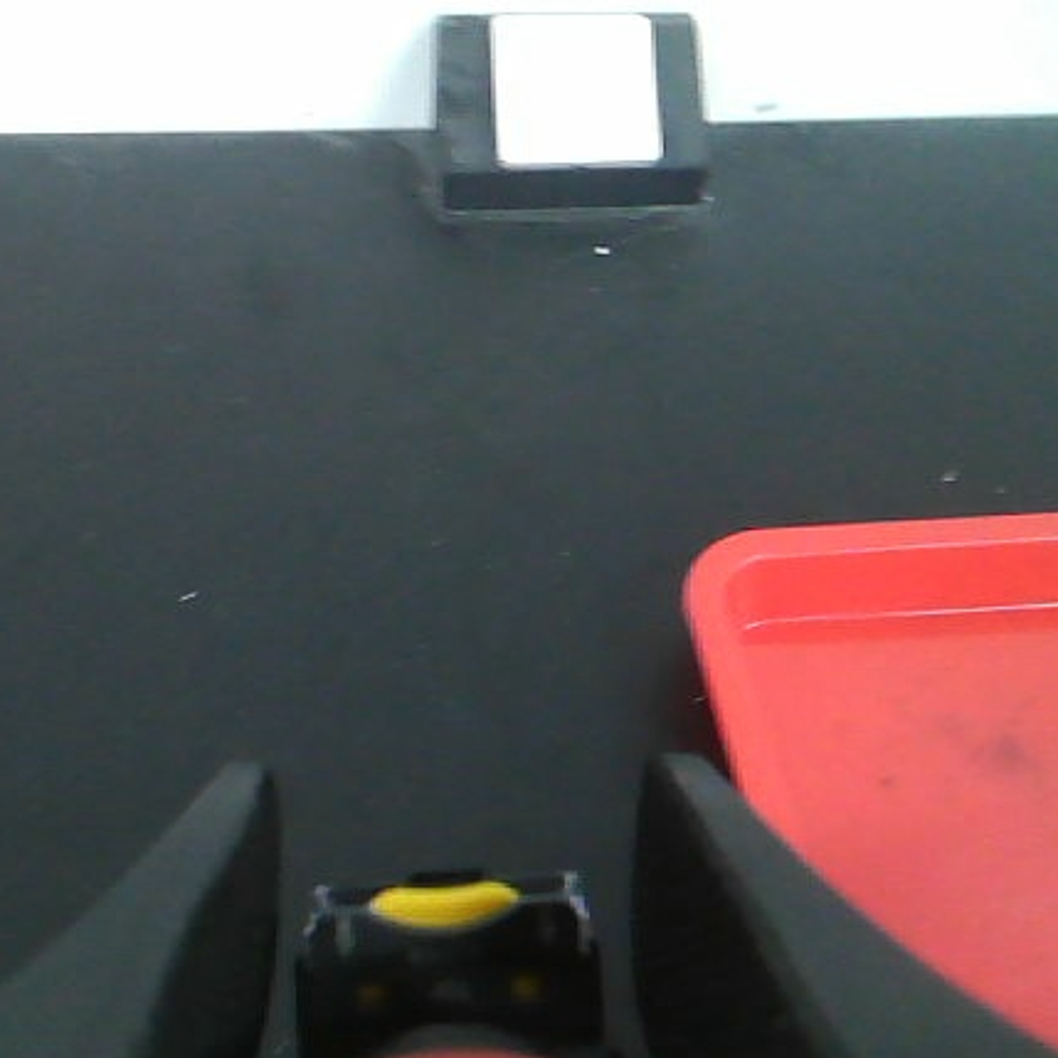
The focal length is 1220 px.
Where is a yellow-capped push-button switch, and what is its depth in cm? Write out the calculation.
Position in the image: (418, 906)
Edges: (373, 910), (516, 901)
Apparent size = sqrt((516 - 373)^2 + (910 - 901)^2) = 143 px
True size ≈ 1.3 cm
Distance from the camera = focal length * true size / apparent size = 1220 * 1.3 / 143 = 11.1 cm
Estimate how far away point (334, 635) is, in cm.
47.1
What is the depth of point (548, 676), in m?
0.460
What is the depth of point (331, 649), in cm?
46.6
